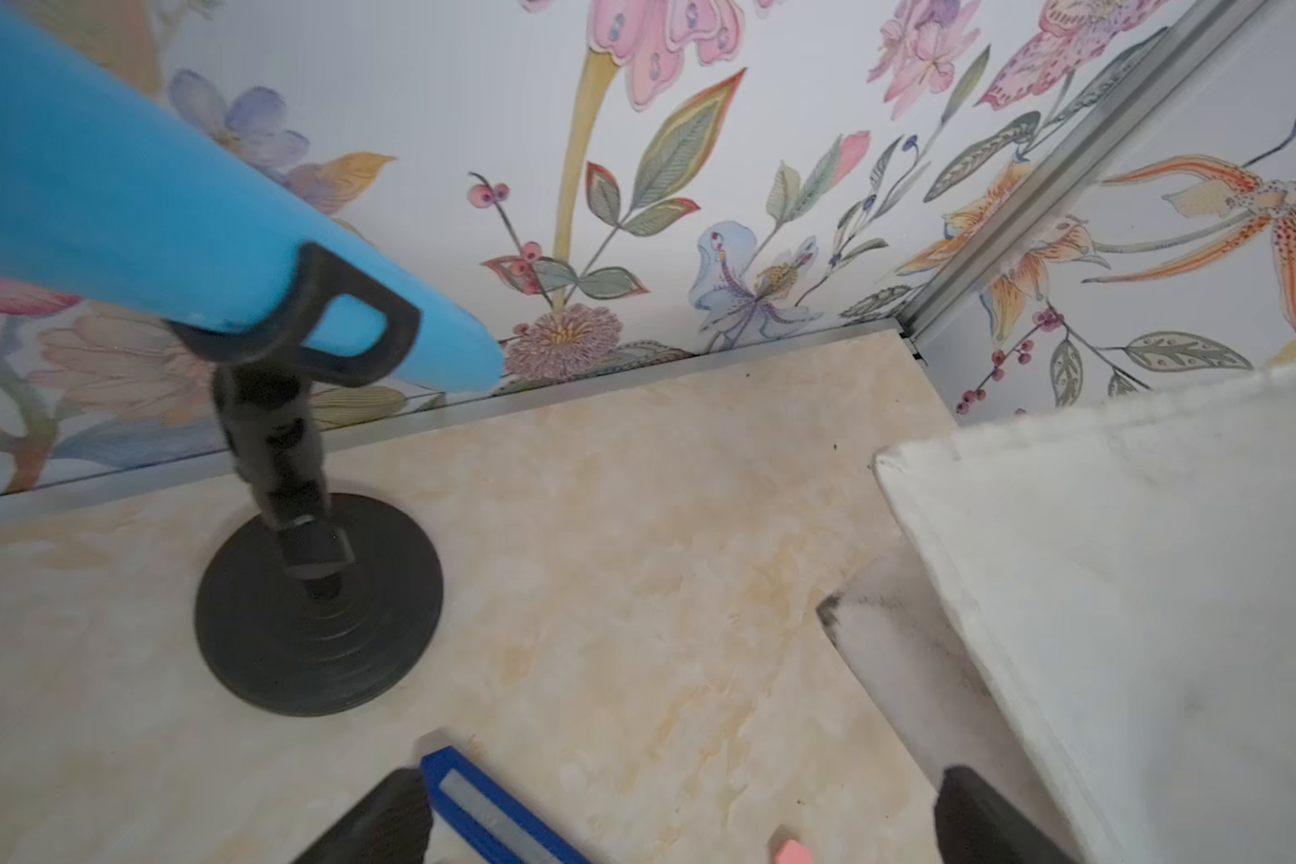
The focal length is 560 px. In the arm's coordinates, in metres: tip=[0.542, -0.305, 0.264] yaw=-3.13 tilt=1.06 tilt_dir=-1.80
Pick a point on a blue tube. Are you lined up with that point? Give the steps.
Blue tube: at (111, 173)
Going straight down, the gripper lands at: (502, 834)
Gap right in the picture ≈ -0.102 m
Gap up in the picture ≈ 0.076 m
Picture right, in the arm's axes = (cos(yaw), sin(yaw)) = (cos(-3.13), sin(-3.13)) = (-1.000, -0.012)
Picture up, in the arm's axes = (-sin(yaw), cos(yaw)) = (0.012, -1.000)
Move = gap right * picture right + gap up * picture up = -0.102 * (-1.000, -0.012) + 0.076 * (0.012, -1.000) = (0.103, -0.075) m
New position = tip + move = (0.542, -0.305) + (0.103, -0.075) = (0.645, -0.380) m
Distance to move = sqrt(0.103^2 + (-0.075)^2) = 0.127 m
Lined up (within 0.02 m)? 0.127 >= 0.02, so no
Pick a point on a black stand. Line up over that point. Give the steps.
Black stand: at (317, 603)
Going straight down, the gripper lands at: (502, 834)
Gap right in the picture ≈ -0.108 m
Gap up in the picture ≈ 0.094 m
Picture right, in the arm's axes = (cos(yaw), sin(yaw)) = (cos(-3.13), sin(-3.13)) = (-1.000, -0.012)
Picture up, in the arm's axes = (-sin(yaw), cos(yaw)) = (0.012, -1.000)
Move = gap right * picture right + gap up * picture up = -0.108 * (-1.000, -0.012) + 0.094 * (0.012, -1.000) = (0.109, -0.093) m
New position = tip + move = (0.542, -0.305) + (0.109, -0.093) = (0.651, -0.398) m
Distance to move = sqrt(0.109^2 + (-0.093)^2) = 0.143 m
Already lined up (within 0.02 m)? 0.143 >= 0.02, so no
